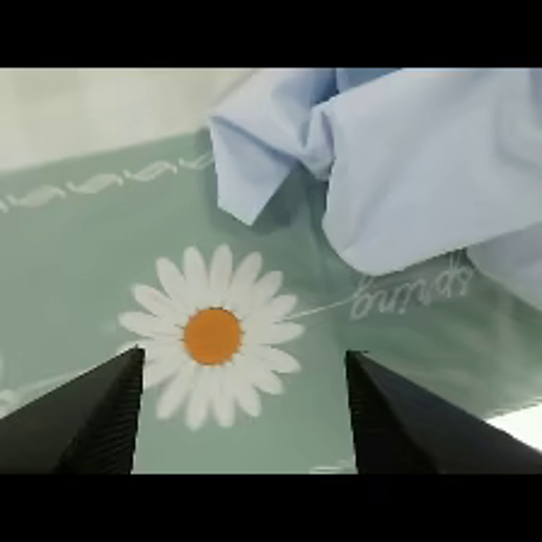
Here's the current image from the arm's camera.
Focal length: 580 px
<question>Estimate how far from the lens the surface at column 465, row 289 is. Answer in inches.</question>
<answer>I'd estimate 16.3 inches.</answer>
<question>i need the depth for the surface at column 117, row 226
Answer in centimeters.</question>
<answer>The camera is 35.8 centimeters from the surface at column 117, row 226.</answer>
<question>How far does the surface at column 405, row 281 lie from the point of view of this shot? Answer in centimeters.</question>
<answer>Depth: 40.3 centimeters.</answer>
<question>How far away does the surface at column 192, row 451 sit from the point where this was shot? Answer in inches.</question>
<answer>Around 14.7 inches.</answer>
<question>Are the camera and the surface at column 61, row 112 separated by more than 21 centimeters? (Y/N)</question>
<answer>Y</answer>
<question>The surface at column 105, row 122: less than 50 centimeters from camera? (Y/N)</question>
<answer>Y</answer>
